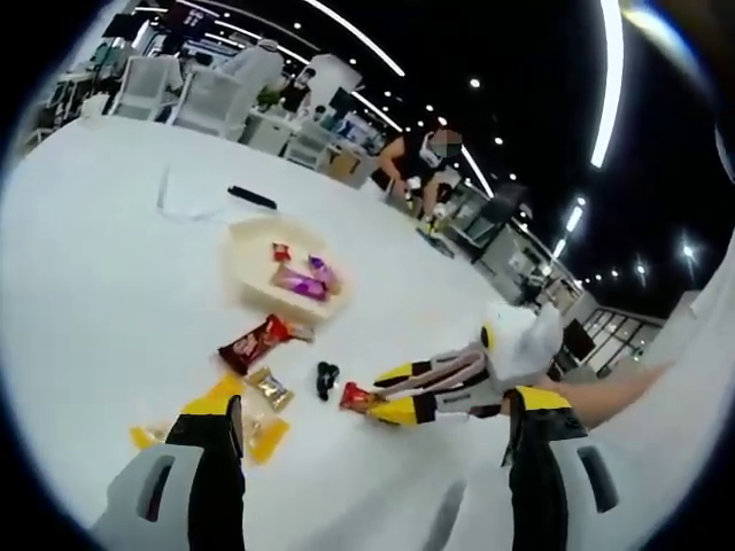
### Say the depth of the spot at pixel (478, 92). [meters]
approximately 2.852 m

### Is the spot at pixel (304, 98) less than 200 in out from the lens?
yes

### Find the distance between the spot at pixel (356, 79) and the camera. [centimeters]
approximately 405.9 cm

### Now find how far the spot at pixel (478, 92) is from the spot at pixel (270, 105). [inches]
approximately 127.2 in

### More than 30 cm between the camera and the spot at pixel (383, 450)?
no

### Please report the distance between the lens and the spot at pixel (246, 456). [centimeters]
approximately 13.8 cm

